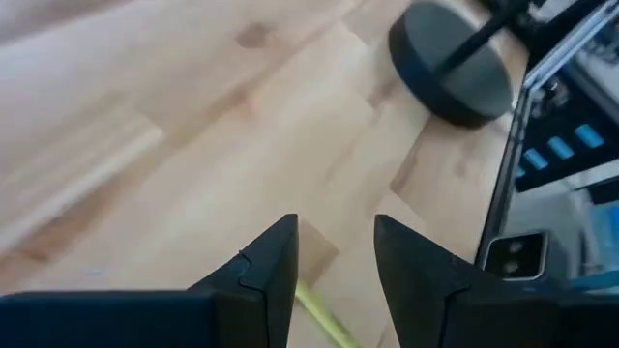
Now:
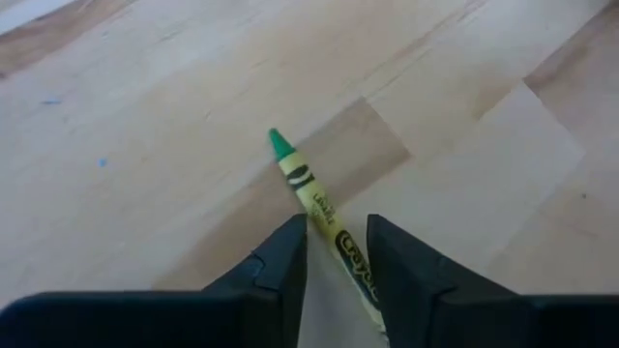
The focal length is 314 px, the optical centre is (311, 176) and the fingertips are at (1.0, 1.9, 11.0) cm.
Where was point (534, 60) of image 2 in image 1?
[393, 169]
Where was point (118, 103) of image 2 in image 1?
[145, 259]
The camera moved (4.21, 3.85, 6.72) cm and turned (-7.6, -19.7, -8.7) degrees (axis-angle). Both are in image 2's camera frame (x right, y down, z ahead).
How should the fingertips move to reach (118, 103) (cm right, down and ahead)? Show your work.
In image 1: (145, 259)
Lens distortion: small
Without the rotation = (145, 259) rotated by (7.6, 19.7, 8.7) degrees = (262, 194)
Shift in x = 262 − 118 = 144 px
Pixels from centre = 262 − 311 = -49 px
Depth = (focal length × move right − pixels from centre × move ahead) ÷ shift = (314 × 4.21 − (-49) × 6.72) ÷ 144 = (1321.94 − (-329.28)) ÷ 144 = 1651.22 ÷ 144 = 11.5 cm
Right of the camera = (x − centre x) × depth ÷ focal length = (118 − 311) × 11.5 ÷ 314 = -7.1 cm
Down from the camera = (y − centre y) × depth ÷ focal length = (103 − 176) × 11.5 ÷ 314 = -2.7 cm
Offset = (right, down, depth) − fingertips = (-7.1, -2.7, 11.5) − (1.0, 1.9, 11.0) = (-8.1, -4.6, 0.5) cm
Between the fingers? no
